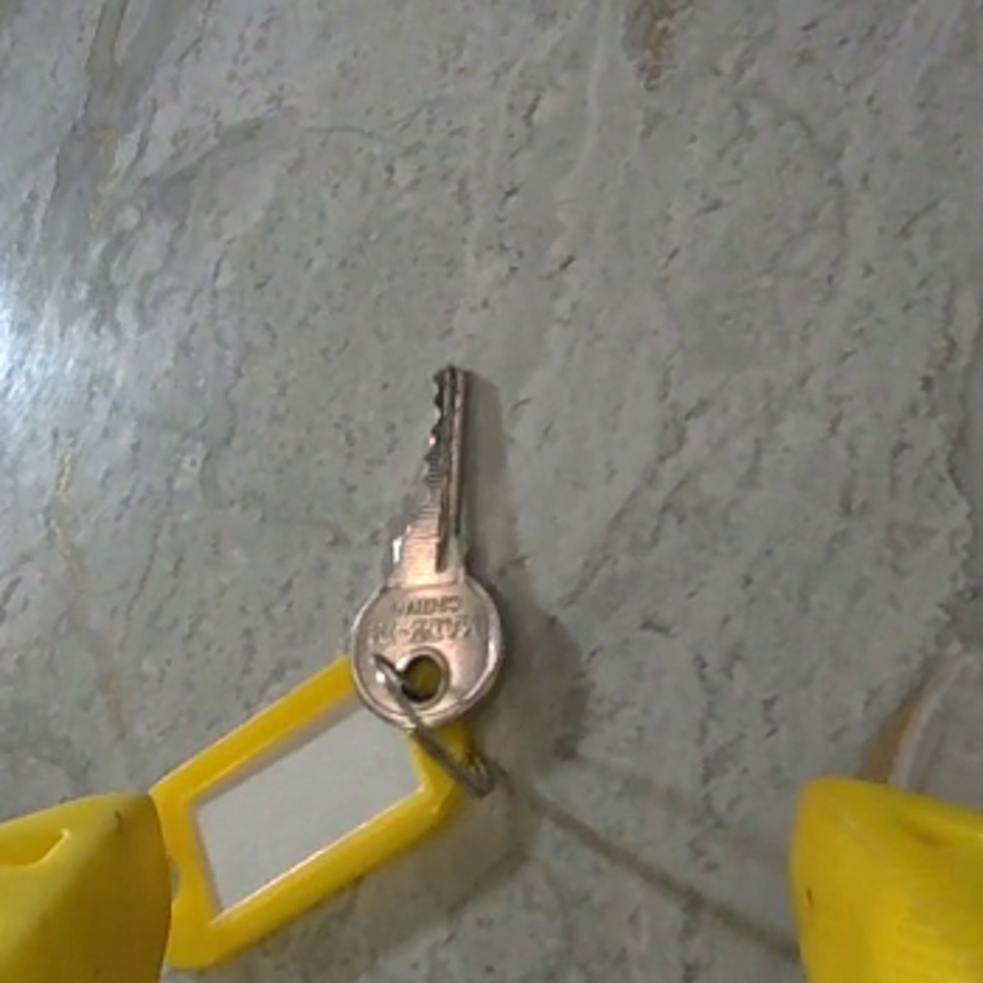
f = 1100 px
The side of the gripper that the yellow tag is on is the left.
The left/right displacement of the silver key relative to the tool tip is 5 millimeters to the left.
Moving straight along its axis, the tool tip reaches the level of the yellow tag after 24 millimeters.
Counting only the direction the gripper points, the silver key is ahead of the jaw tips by 31 millimeters.
